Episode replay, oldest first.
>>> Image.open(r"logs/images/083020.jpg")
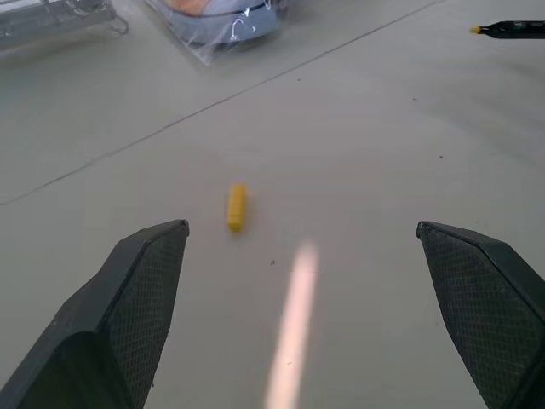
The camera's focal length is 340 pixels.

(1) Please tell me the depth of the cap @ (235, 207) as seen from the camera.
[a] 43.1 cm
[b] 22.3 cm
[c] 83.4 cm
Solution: b
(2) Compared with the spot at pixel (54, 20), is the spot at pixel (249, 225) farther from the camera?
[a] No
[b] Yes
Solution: a
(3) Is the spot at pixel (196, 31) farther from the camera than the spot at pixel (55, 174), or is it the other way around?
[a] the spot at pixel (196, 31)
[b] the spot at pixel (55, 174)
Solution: a
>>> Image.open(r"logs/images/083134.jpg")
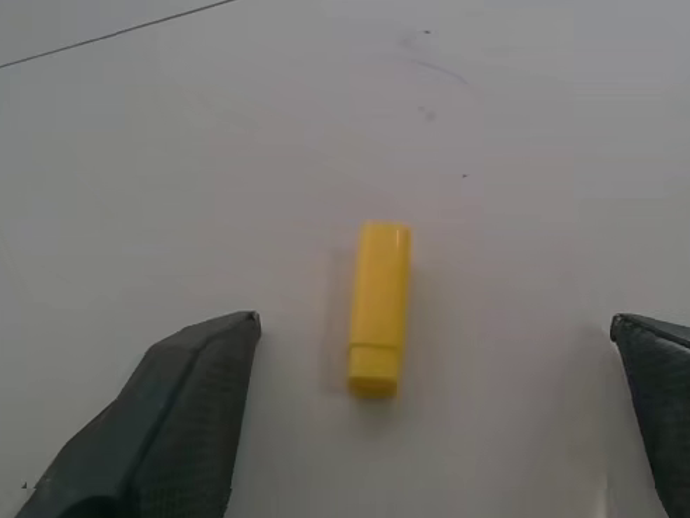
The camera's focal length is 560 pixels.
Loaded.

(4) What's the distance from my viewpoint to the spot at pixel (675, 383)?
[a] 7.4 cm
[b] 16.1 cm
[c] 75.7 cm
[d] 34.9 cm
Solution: a
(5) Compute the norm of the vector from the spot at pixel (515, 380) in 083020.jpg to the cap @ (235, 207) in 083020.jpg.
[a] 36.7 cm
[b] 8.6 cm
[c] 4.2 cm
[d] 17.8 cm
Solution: d
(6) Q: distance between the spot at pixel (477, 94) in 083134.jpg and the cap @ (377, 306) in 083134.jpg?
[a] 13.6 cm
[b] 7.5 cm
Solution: b
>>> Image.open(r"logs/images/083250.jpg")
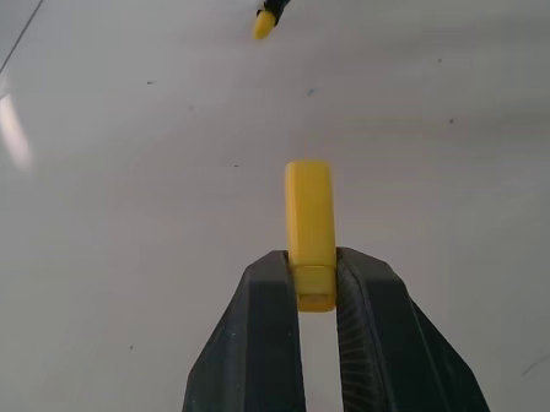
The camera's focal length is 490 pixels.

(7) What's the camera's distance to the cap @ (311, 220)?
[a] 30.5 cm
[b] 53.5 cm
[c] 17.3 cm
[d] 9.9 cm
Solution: d
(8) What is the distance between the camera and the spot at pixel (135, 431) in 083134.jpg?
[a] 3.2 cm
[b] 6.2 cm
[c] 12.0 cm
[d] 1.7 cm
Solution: b
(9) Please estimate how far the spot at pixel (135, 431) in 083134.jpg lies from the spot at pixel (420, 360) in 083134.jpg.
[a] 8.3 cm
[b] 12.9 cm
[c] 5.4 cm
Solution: c
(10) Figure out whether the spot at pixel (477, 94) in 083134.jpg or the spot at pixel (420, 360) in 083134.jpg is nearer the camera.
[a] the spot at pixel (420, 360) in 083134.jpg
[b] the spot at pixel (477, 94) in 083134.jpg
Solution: a
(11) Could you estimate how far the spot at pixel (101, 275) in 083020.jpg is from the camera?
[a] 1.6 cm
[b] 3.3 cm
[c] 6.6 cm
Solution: c
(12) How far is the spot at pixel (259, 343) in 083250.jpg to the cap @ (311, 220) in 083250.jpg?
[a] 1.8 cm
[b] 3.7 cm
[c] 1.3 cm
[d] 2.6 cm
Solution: b
